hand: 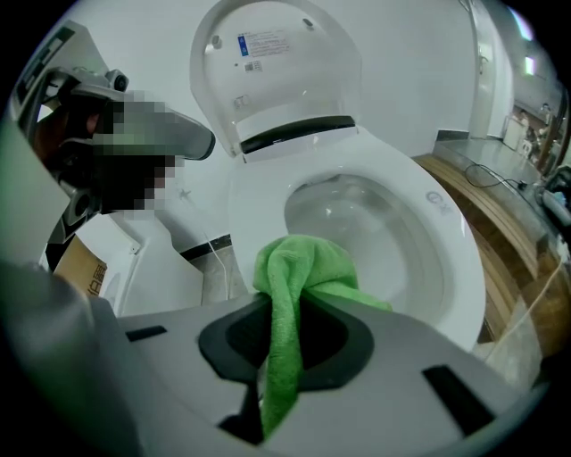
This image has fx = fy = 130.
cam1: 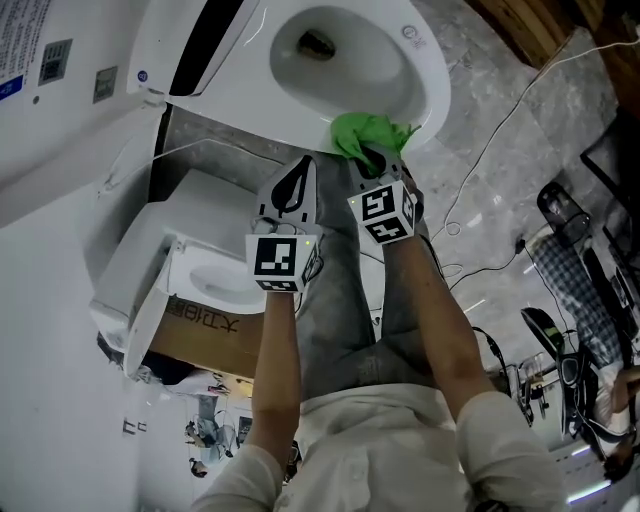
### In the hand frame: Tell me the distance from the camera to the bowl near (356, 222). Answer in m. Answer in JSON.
{"estimate_m": 0.367}

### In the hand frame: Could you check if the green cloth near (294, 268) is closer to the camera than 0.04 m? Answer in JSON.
{"estimate": false}

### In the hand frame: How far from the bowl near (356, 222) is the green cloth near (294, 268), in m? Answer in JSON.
{"estimate_m": 0.335}

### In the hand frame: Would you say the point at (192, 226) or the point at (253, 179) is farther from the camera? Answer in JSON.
{"estimate": "point at (192, 226)"}

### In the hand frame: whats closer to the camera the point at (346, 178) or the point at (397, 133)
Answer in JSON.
{"estimate": "point at (346, 178)"}

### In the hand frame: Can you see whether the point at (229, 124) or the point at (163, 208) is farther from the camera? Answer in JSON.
{"estimate": "point at (163, 208)"}

